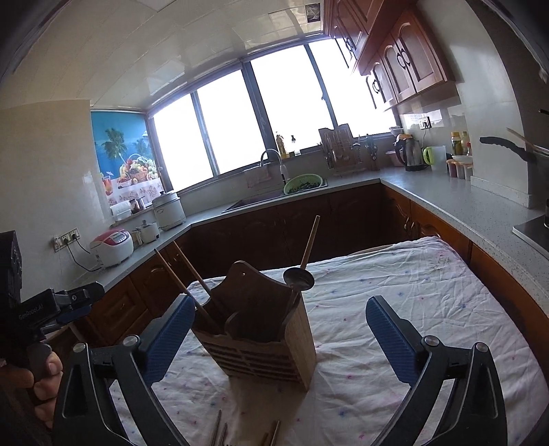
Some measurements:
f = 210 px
How far is the point at (385, 148) from where the picture was taken (feet)? No need to be exact.
Answer: 5 ft
How far is the point at (271, 186) from where the picture was taken (feet)? No need to be exact.
Answer: 6 ft
How far is the point at (231, 223) from where the picture was taken (feet)? No need to be exact.
Answer: 5 ft
How far is the point at (338, 242) from where the picture was taken (feet)? No need to be exact.
Answer: 5 ft
How far is the point at (271, 144) from where the picture was taken (feet)? No need to be exact.
Answer: 6 ft
How far is the point at (387, 221) from where the picture was taken (feet)? No need to be exact.
Answer: 4 ft
